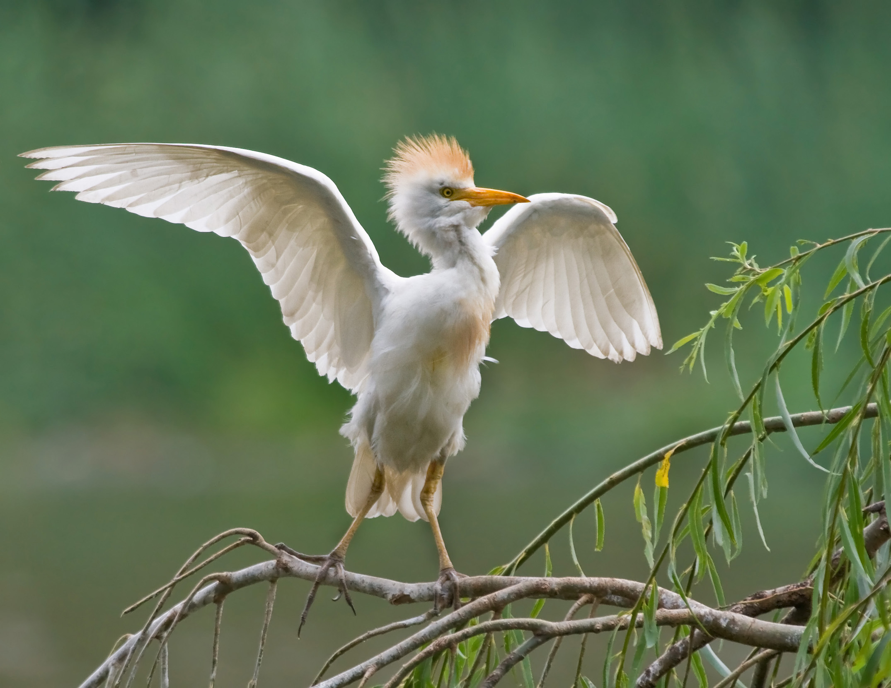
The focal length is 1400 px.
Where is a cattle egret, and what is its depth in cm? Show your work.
Pixel: (378, 304)
Opposite edges: (31, 152), (646, 352)
Apparent size = √((646 - 31)² + (352 - 152)²) = 647 px
Actual size ≈ 63.7 cm
Distance from the camera = focal length × actual size / apparent size = 1400 × 63.7 / 647 = 137.8 cm
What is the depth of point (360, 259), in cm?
137.5
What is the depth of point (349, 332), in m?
1.446
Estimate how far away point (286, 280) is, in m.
1.398
